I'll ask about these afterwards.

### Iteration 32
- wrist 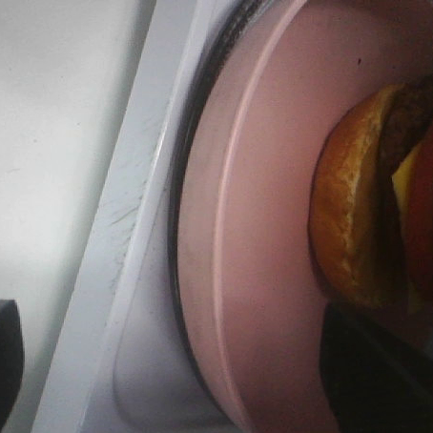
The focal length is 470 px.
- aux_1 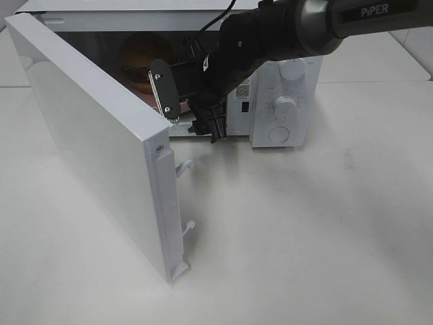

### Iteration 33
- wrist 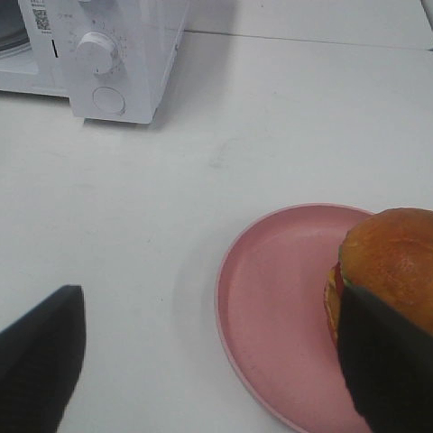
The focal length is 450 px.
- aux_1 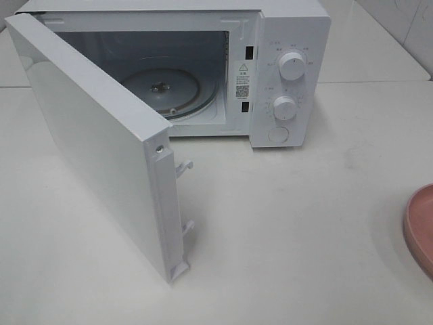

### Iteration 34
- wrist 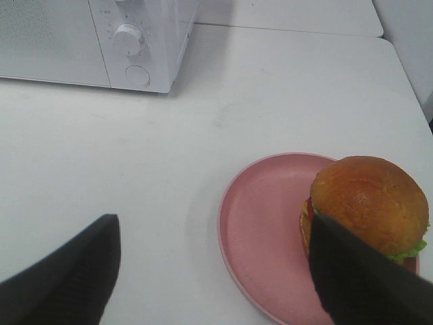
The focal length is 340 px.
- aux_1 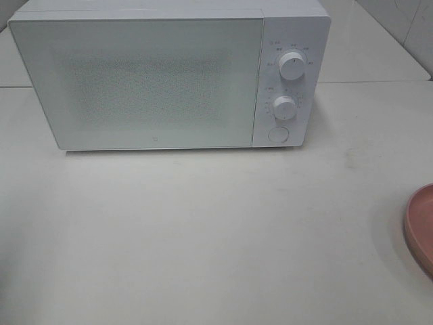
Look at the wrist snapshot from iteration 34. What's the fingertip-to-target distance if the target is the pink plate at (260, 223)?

about 10.9 in

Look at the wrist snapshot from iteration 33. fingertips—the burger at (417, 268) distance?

about 7.7 in

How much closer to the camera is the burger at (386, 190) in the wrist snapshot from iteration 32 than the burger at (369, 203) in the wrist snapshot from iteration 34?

2.8 in

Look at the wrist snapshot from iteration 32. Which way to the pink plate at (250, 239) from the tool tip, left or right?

right

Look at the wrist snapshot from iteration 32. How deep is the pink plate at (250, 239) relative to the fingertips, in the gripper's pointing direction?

about 3.3 in

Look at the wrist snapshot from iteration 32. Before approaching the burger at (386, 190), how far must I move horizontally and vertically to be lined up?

right by 3.6 in, up by 0.3 in

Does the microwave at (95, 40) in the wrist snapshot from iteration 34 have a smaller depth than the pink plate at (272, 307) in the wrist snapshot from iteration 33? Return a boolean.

false

